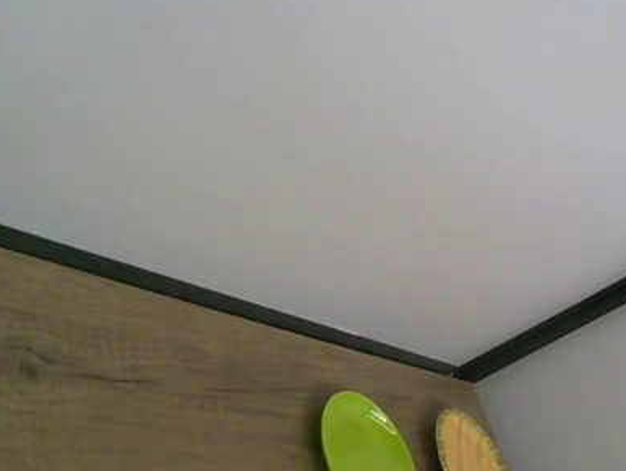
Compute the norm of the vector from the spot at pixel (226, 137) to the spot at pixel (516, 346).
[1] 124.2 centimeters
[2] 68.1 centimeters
2
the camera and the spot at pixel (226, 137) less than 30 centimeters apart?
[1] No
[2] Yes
1
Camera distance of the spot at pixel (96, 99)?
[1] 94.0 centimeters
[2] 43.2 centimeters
2
